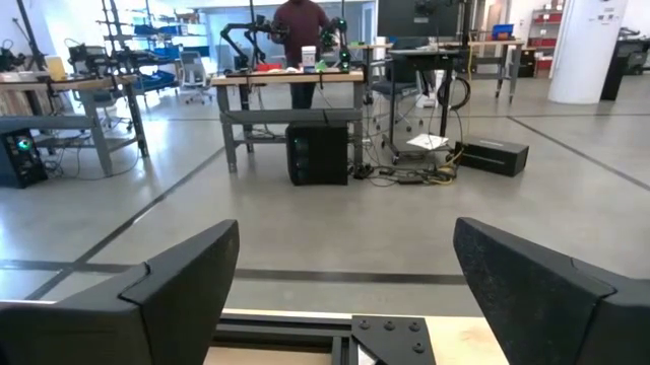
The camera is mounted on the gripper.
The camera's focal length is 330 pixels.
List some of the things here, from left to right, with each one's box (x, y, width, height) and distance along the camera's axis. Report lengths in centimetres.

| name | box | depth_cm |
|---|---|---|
| black computer tower | [0, 129, 48, 60] | 226.1 |
| office chair | [181, 52, 31, 52] | 441.9 |
| wooden workbench | [211, 71, 153, 15] | 186.1 |
| black aluminum frame | [212, 313, 224, 52] | 24.9 |
| black computer tower | [285, 122, 63, 64] | 202.1 |
| black monitor | [378, 0, 83, 38] | 234.2 |
| white paper sheet | [407, 134, 42, 16] | 244.2 |
| black box | [455, 136, 74, 40] | 208.8 |

